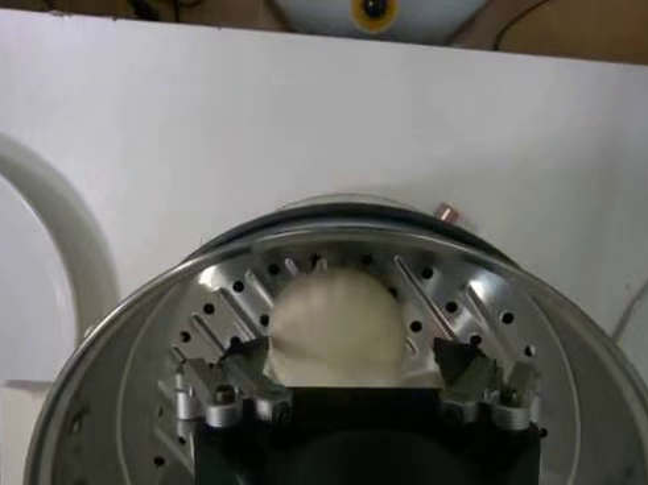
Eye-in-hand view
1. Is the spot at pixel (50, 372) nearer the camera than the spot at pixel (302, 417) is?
No
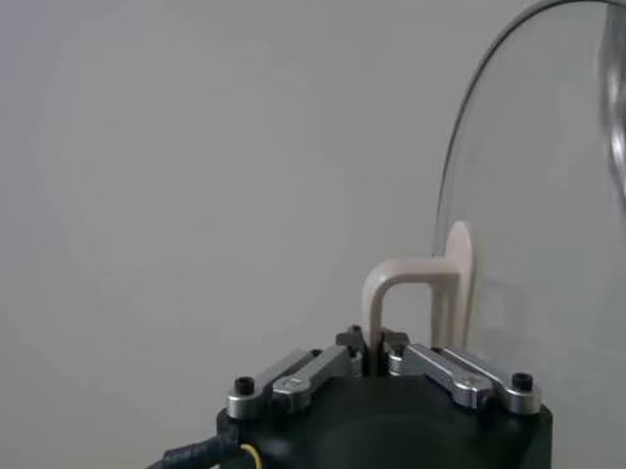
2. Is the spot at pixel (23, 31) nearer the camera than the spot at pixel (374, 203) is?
No
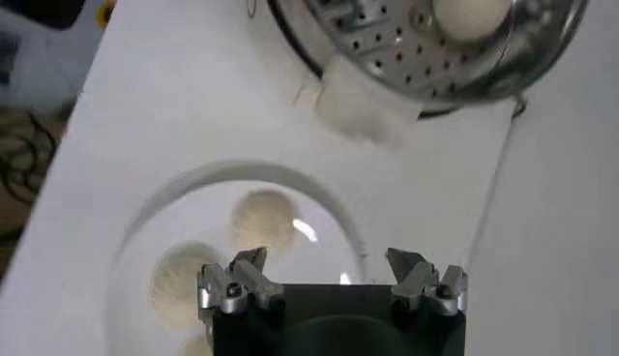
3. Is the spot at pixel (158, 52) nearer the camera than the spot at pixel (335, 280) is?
Yes
